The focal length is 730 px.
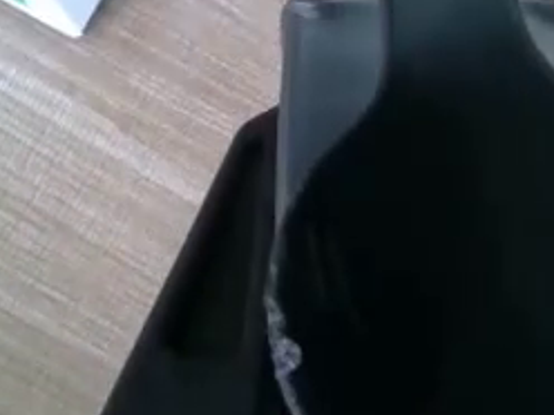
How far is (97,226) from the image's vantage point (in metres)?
0.272

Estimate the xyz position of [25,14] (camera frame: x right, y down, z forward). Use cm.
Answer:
(-9.1, -7.1, 27.3)

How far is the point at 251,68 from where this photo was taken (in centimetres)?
27.1

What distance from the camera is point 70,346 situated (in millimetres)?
270

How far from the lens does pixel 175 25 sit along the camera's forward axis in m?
0.273

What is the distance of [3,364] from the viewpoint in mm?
270

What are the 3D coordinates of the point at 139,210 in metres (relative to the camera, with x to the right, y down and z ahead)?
(-0.049, 0.001, 0.271)

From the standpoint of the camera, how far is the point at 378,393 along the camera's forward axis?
55mm

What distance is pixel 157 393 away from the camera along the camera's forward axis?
3.25 inches

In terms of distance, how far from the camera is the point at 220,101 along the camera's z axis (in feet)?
0.889

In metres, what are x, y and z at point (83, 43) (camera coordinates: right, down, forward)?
(-0.071, -0.061, 0.274)

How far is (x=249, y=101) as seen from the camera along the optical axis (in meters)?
0.270
